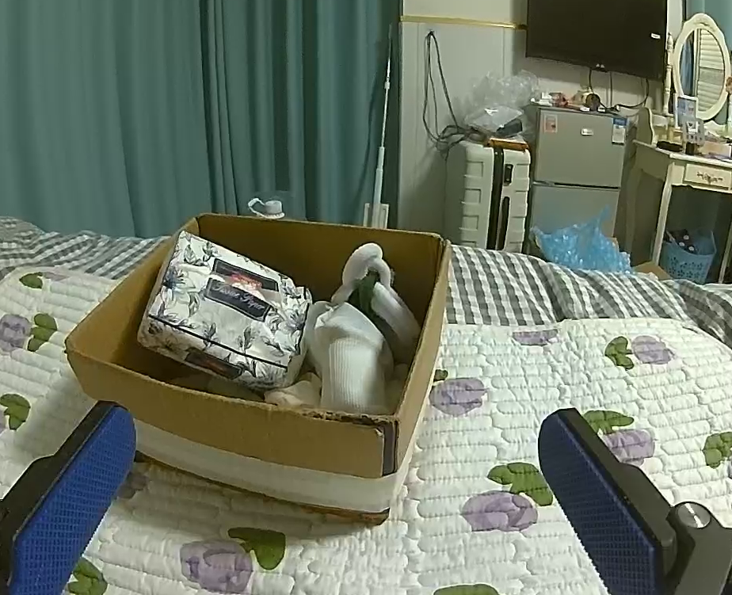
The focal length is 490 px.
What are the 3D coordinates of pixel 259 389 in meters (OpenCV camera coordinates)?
(-0.076, 0.067, 0.344)

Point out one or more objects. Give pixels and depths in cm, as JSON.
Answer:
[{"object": "box", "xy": [259, 432], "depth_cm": 24.8}, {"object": "tissue pack", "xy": [224, 320], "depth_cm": 32.0}]

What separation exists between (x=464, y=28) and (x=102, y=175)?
1604 millimetres

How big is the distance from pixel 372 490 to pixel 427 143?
6.717ft

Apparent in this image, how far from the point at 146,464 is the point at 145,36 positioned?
1666 millimetres

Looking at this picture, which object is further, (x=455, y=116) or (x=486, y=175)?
(x=455, y=116)

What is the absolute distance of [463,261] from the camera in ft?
1.882

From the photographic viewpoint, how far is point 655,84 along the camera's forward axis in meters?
1.875

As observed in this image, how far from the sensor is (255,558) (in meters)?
0.259

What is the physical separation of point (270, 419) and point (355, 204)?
2.159m

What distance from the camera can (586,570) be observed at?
0.776 feet

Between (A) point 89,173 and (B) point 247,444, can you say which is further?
(A) point 89,173

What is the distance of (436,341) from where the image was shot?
0.330 m

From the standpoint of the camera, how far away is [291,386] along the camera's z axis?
0.344 meters

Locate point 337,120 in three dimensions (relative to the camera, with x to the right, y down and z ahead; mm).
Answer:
(-129, -819, 2166)

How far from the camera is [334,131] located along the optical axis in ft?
7.155

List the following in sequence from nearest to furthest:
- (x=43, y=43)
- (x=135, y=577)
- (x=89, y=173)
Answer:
(x=135, y=577), (x=43, y=43), (x=89, y=173)

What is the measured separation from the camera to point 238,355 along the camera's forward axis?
1.066 ft
